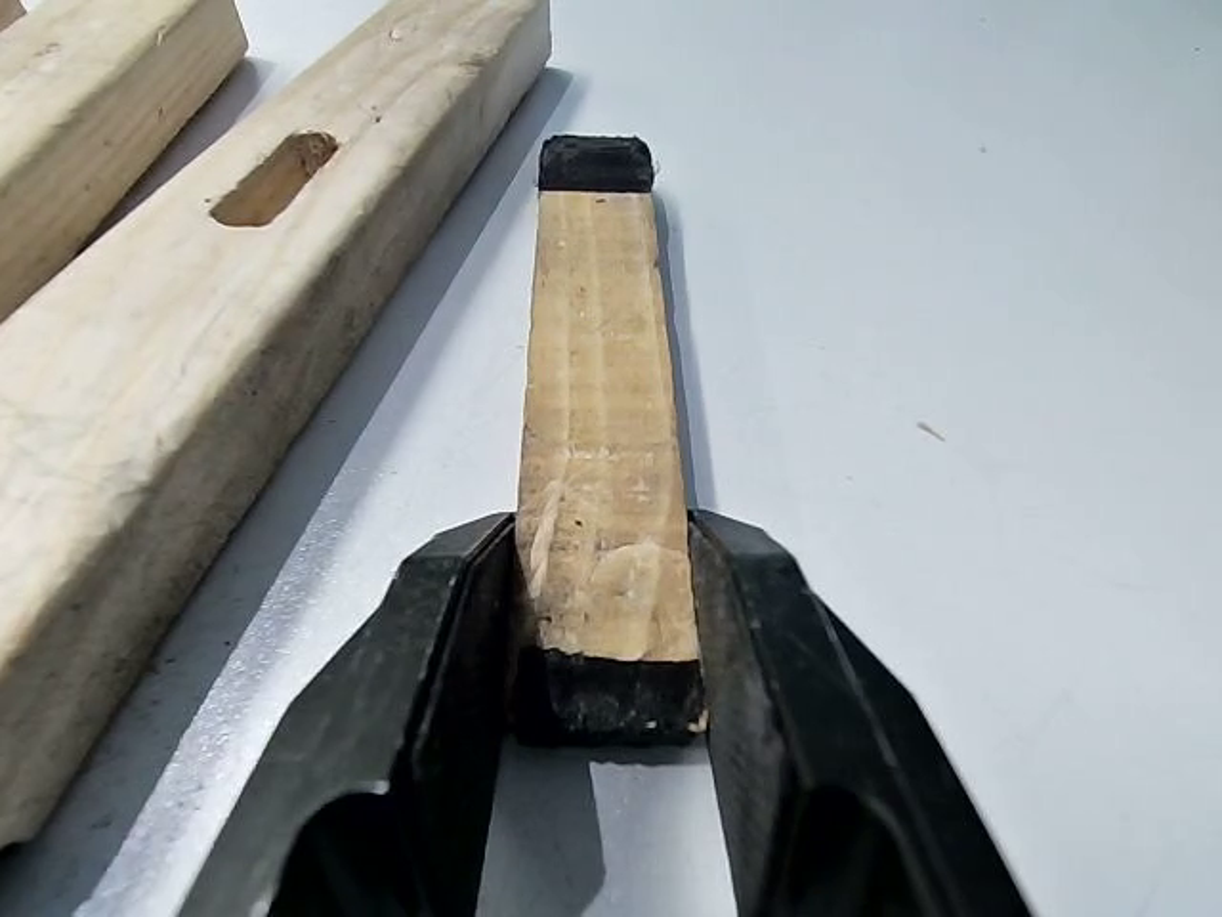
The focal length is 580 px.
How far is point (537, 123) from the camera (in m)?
0.182
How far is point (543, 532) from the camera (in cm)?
9.5
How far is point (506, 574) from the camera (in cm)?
8.9
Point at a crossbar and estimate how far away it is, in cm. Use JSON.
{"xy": [590, 342], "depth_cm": 11.8}
